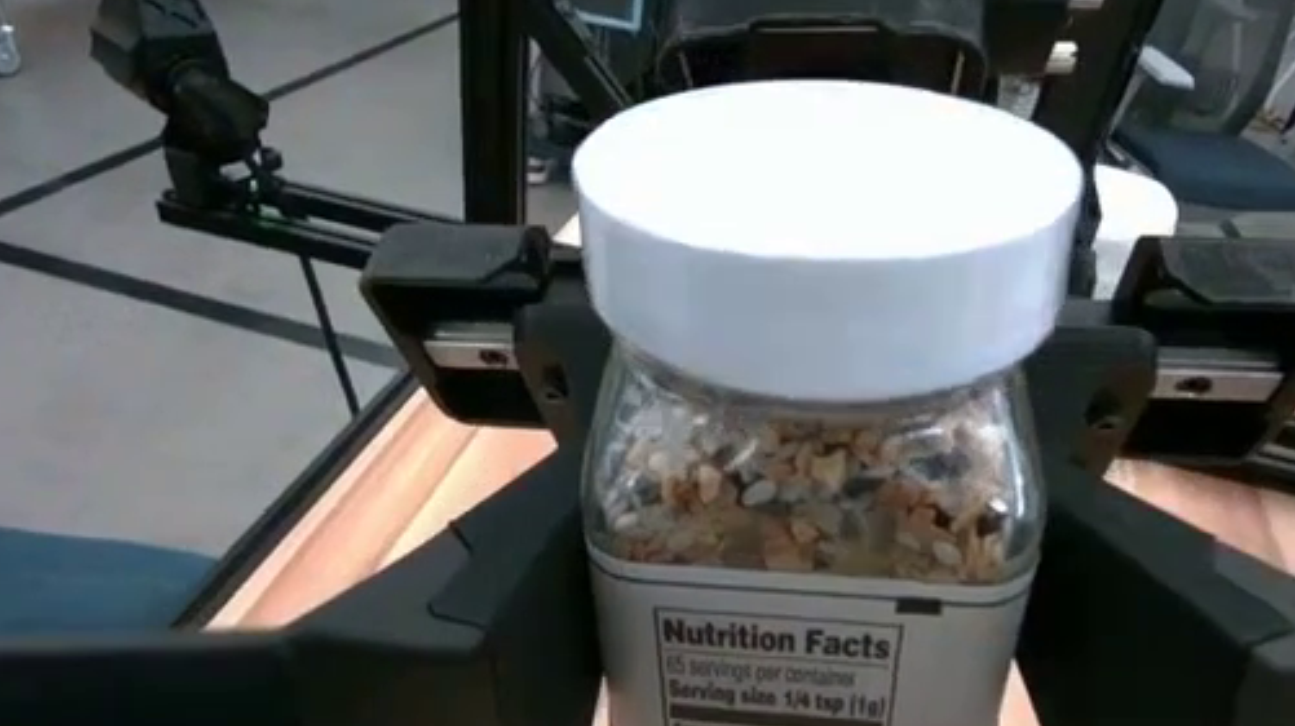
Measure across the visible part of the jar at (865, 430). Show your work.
Physical size: about 4.1 cm
Opposite edges: (593, 430), (1030, 430)
Size in pixels = 1030 - 593 = 437 px
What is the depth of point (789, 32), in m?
0.12
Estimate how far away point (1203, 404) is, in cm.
16.5
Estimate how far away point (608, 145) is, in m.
0.08
